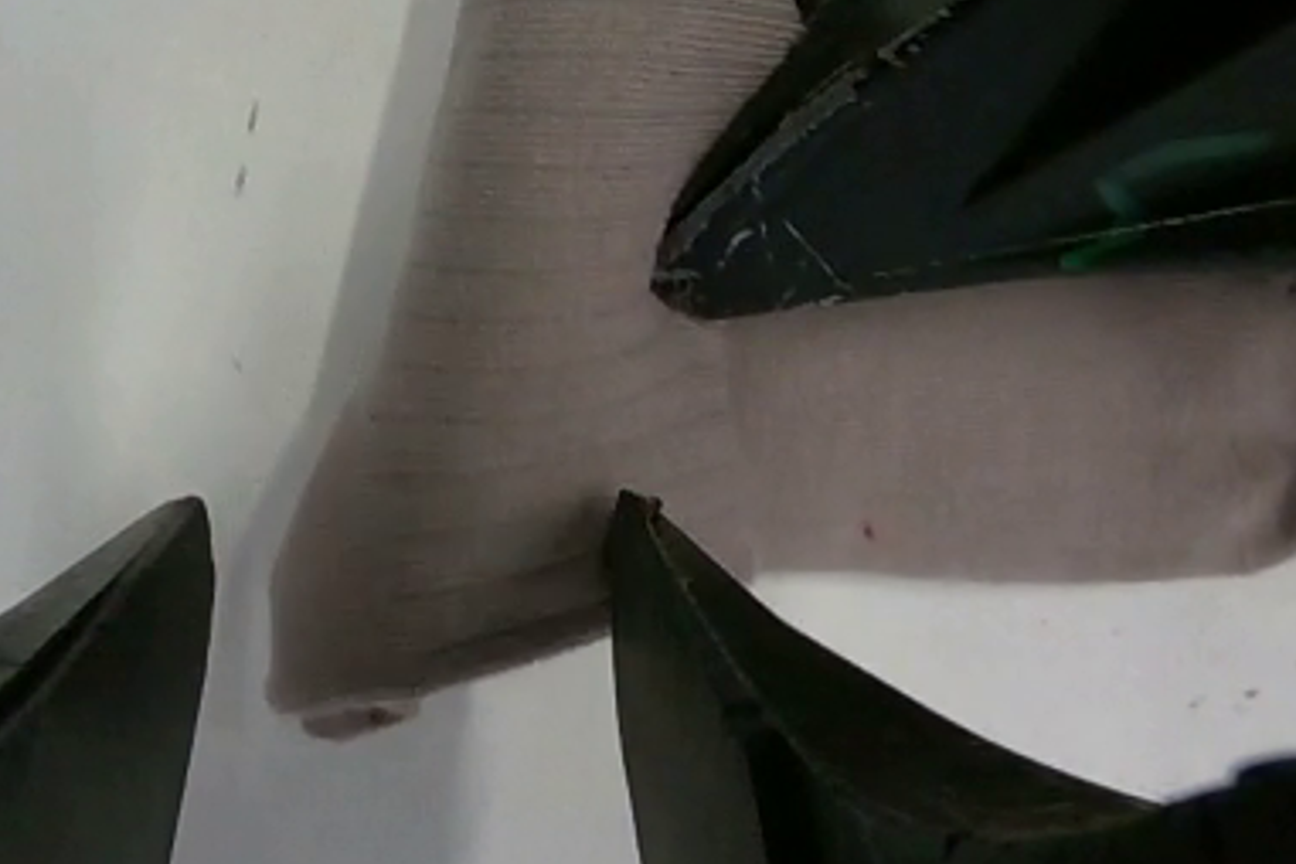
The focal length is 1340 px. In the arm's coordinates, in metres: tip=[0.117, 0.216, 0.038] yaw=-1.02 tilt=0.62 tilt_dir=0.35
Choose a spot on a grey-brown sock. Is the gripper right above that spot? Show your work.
Grey-brown sock: at (1086, 426)
Spot straight below the gripper: (401, 516)
Gap right in the picture ≈ 0.103 m
Gap up in the picture ≈ -0.002 m
Picture right, in the arm's axes = (cos(yaw), sin(yaw)) = (cos(-1.02), sin(-1.02)) = (0.523, -0.852)
Picture up, in the arm's axes = (-sin(yaw), cos(yaw)) = (0.852, 0.523)
Move = gap right × picture right + gap up × picture up = 0.103 × (0.523, -0.852) + (-0.002) × (0.852, 0.523) = (0.052, -0.089) m
New position = tip + move = (0.117, 0.216) + (0.052, -0.089) = (0.169, 0.127) m
Distance to move = √(0.052² + (-0.089)²) = 0.103 m
Lined up (within 0.02 m)? 0.103 ≥ 0.02, so no
